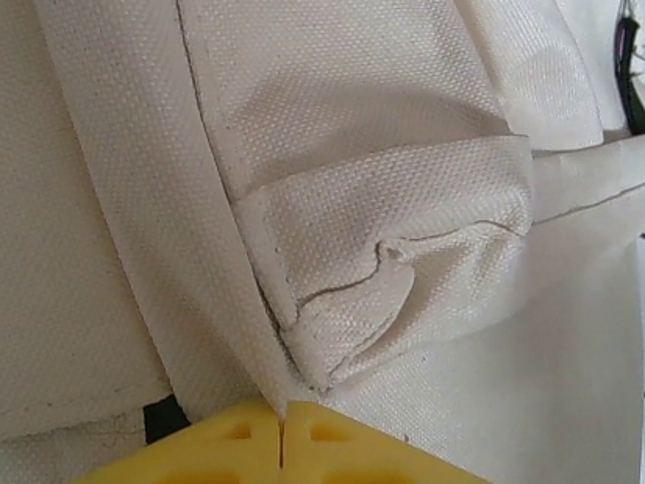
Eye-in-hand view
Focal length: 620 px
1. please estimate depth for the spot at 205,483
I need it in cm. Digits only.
7.3
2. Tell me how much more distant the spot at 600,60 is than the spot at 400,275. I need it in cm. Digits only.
10.6
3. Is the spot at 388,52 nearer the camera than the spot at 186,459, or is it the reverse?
spot at 186,459
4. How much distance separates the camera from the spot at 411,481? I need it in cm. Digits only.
7.2
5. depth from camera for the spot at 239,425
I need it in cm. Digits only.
8.4
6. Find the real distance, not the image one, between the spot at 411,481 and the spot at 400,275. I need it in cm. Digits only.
5.4
